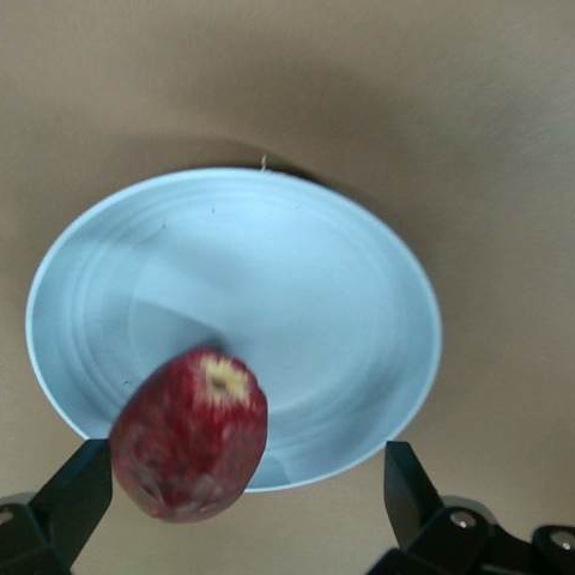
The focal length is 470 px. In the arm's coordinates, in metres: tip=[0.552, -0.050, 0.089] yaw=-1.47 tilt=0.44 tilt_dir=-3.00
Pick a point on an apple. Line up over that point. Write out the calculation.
Apple: pixel (191, 433)
Spot straight below the gripper: (252, 320)
Gap right in the picture ~ -0.025 m
Gap up in the picture ~ -0.012 m
Picture right, in the arm's axes = (cos(yaw), sin(yaw)) = (cos(-1.47), sin(-1.47)) = (0.101, -0.995)
Picture up, in the arm's axes = (-sin(yaw), cos(yaw)) = (0.995, 0.101)
Move = gap right * picture right + gap up * picture up = -0.025 * (0.101, -0.995) + (-0.012) * (0.995, 0.101) = (-0.014, 0.024) m
New position = tip + move = (0.552, -0.050) + (-0.014, 0.024) = (0.538, -0.026) m
Length of the move = sqrt((-0.014)**2 + 0.024**2) = 0.028 m
Already lined up (within 0.02 m)? 0.028 >= 0.02, so no
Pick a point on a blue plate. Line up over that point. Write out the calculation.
Blue plate: pixel (369, 300)
Spot straight below the gripper: (252, 320)
Gap right in the picture ~ 0.061 m
Gap up in the picture ~ 0.012 m
Picture right, in the arm's axes = (cos(yaw), sin(yaw)) = (cos(-1.47), sin(-1.47)) = (0.101, -0.995)
Picture up, in the arm's axes = (-sin(yaw), cos(yaw)) = (0.995, 0.101)
Move = gap right * picture right + gap up * picture up = 0.061 * (0.101, -0.995) + 0.012 * (0.995, 0.101) = (0.018, -0.059) m
New position = tip + move = (0.552, -0.050) + (0.018, -0.059) = (0.570, -0.109) m
Length of the move = sqrt(0.018**2 + (-0.059)**2) = 0.062 m
Already lined up (within 0.02 m)? 0.062 >= 0.02, so no
